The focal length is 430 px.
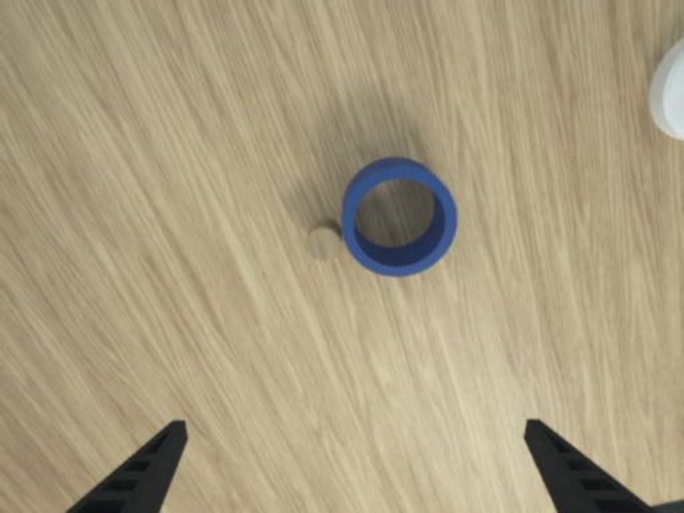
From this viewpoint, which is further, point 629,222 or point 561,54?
point 629,222

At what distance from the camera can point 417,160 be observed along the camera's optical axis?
1.240ft

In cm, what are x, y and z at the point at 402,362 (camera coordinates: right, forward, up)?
(6.5, 45.8, -11.4)

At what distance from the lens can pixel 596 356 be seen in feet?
1.48

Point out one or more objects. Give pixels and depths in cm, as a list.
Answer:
- cylinder (323,239): 37.3 cm

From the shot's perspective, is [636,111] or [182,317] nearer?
[636,111]

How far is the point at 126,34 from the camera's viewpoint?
34.3 centimetres

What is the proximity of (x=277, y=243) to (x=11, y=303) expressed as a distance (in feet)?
0.93

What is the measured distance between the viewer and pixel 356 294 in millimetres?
428

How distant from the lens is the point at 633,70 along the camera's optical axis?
34.9 centimetres

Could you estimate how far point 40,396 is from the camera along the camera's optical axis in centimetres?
47.9

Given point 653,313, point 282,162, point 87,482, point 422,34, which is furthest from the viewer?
point 87,482

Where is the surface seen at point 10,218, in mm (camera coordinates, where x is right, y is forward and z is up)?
(-313, 401, 36)

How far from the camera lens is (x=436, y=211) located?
0.39m

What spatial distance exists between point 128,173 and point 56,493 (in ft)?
1.43

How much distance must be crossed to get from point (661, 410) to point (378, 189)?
412 millimetres

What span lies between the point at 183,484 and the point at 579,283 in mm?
512

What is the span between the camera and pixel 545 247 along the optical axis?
0.41 m
